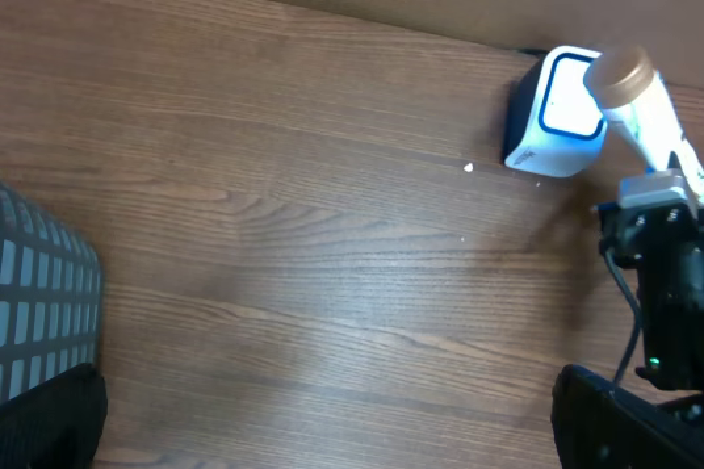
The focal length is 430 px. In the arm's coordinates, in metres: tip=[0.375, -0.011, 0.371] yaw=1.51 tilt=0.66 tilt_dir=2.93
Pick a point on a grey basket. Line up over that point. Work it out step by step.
Grey basket: pixel (0, 269)
Going straight down, the gripper lands at: (281, 334)
Error right in the picture: about -0.166 m
Error up in the picture: about 0.042 m
Picture right, in the arm's axes = (cos(yaw), sin(yaw)) = (cos(1.51), sin(1.51)) = (0.061, 0.998)
Picture up, in the arm's axes = (-sin(yaw), cos(yaw)) = (-0.998, 0.061)
Move = error right * picture right + error up * picture up = -0.166 * (0.061, 0.998) + 0.042 * (-0.998, 0.061) = (-0.052, -0.163) m
Target = tip + move = (0.375, -0.011) + (-0.052, -0.163) = (0.323, -0.174) m
Length of the move = sqrt((-0.052)^2 + (-0.163)^2) = 0.171 m
Lined up before the move (within 0.02 m)? 0.171 >= 0.02, so no
